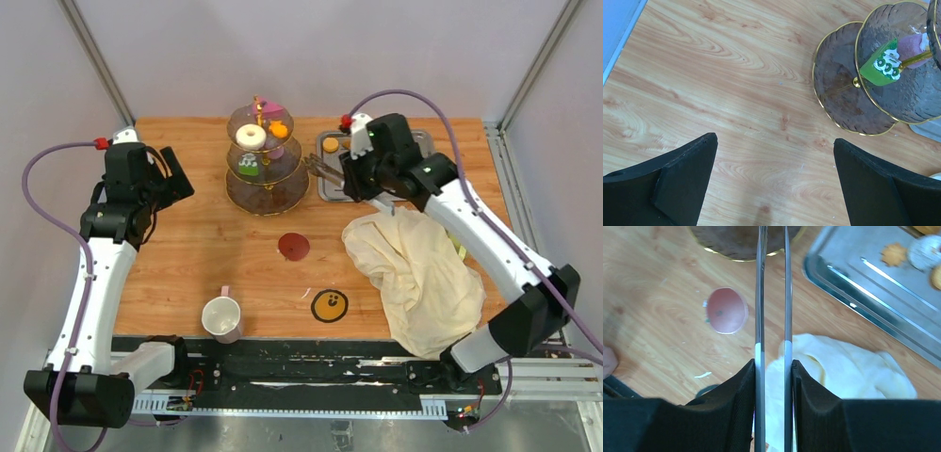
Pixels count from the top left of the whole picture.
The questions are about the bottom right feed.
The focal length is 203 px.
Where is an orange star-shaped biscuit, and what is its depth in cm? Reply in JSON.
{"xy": [894, 254], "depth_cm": 36.1}
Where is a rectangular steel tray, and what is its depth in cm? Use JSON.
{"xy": [887, 306], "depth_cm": 37.3}
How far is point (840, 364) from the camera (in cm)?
30.0
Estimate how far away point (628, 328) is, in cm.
39.5
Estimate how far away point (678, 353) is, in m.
0.393
